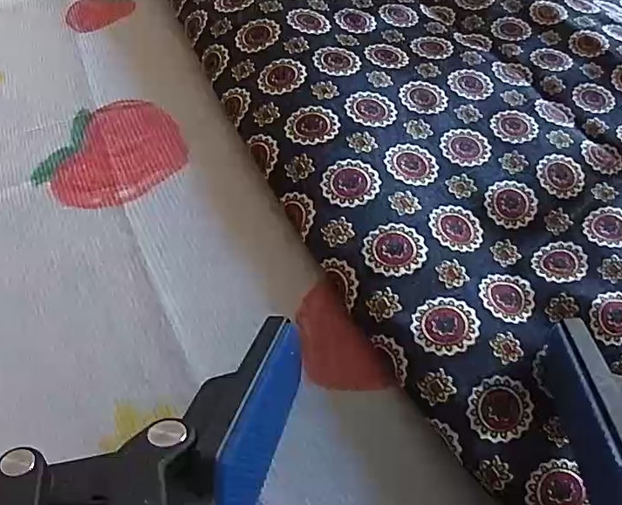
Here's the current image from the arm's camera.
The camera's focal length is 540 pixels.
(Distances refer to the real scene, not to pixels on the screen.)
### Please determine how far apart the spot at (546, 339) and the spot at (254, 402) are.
6.5 centimetres

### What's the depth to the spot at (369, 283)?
The depth is 12.2 centimetres.

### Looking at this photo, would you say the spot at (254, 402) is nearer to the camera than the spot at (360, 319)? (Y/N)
Y.

